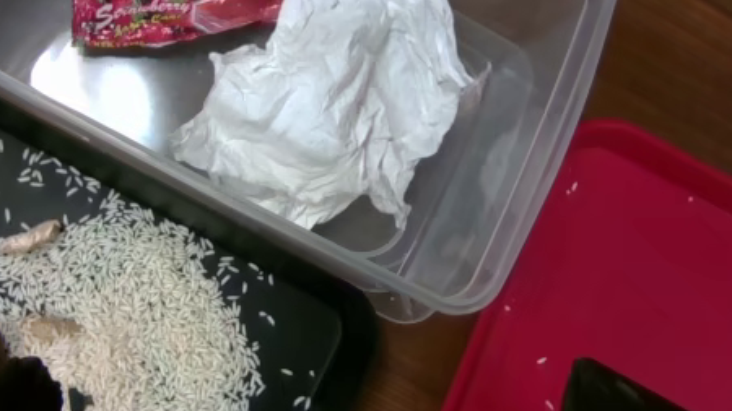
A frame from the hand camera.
Is it more than 70 cm from the camera to the point at [666, 293]?
No.
Is it more than 60 cm from the camera to the point at [241, 286]?
No.
Is it more than 10 cm from the camera to the point at [225, 268]?
Yes.
Is it more than 70 cm from the camera to the point at [651, 103]?
No.
Is it more than 60 cm from the camera to the point at [313, 85]?
No.
Is it more than 50 cm from the camera to the point at [413, 374]?
No.
